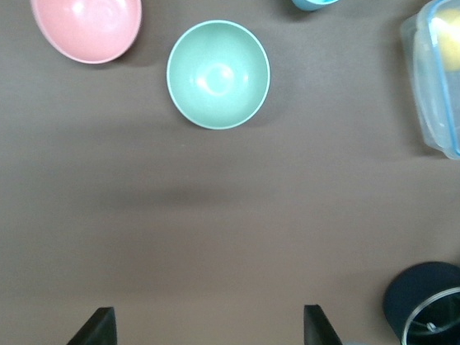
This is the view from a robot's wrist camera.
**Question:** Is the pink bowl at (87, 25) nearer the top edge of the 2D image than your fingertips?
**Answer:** Yes.

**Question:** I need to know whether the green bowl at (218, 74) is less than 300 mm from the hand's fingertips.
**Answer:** No

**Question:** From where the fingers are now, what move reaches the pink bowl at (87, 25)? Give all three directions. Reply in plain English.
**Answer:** 188 mm to the left, 261 mm up and 311 mm forward from the fingertips.

